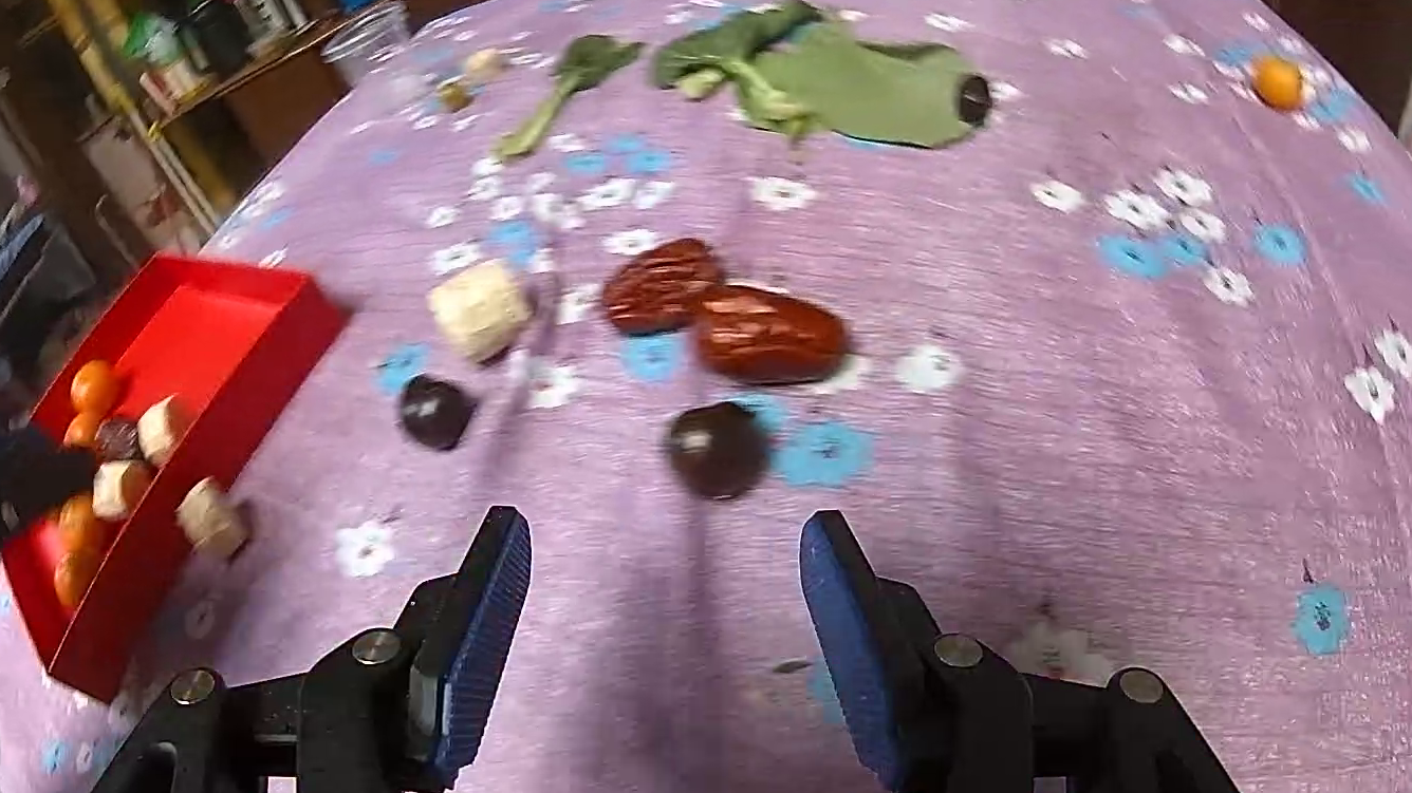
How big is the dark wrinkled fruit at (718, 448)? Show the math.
Actual span ≈ 2.7 cm
Opposite edges: (694, 408), (745, 493)
Span in the image = √((745 − 694)² + (493 − 408)²) = 99 px
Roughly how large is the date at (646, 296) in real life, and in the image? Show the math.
Actual span ≈ 4.3 cm
Opposite edges: (606, 313), (720, 266)
Span in the image = √((720 − 606)² + (313 − 266)²) = 123 px
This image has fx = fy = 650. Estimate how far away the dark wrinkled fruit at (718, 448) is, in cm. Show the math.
Depth = focal length × actual span ÷ span in the image = 650 × 2.7 ÷ 99 = 17.7 cm
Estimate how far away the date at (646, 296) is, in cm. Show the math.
Depth = focal length × actual span ÷ span in the image = 650 × 4.3 ÷ 123 = 22.7 cm
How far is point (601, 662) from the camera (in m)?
0.155
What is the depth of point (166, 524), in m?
0.213
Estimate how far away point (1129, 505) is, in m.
0.138
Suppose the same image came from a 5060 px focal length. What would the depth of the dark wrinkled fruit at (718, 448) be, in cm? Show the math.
Depth = focal length × actual span ÷ span in the image = 5060 × 2.7 ÷ 99 = 138.0 cm
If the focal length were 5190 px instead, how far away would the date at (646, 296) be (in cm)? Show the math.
Depth = focal length × actual span ÷ span in the image = 5190 × 4.3 ÷ 123 = 181.4 cm
